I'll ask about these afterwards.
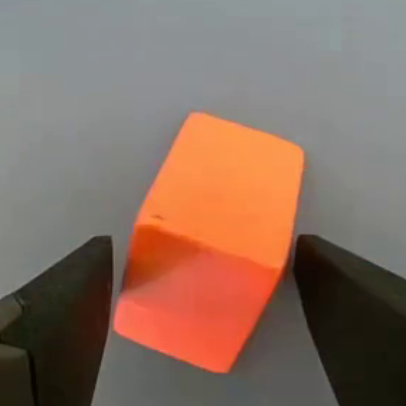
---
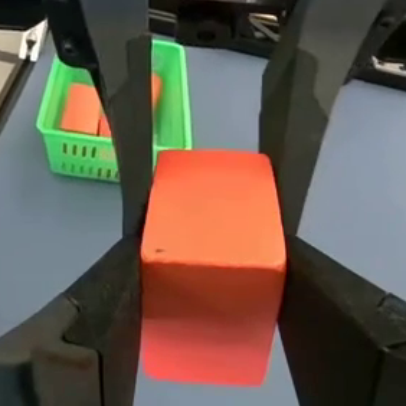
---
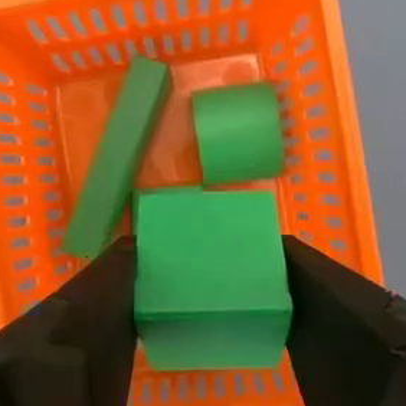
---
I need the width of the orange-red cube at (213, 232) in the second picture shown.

~2.8 cm

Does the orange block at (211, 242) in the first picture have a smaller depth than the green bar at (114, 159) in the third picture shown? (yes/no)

Yes

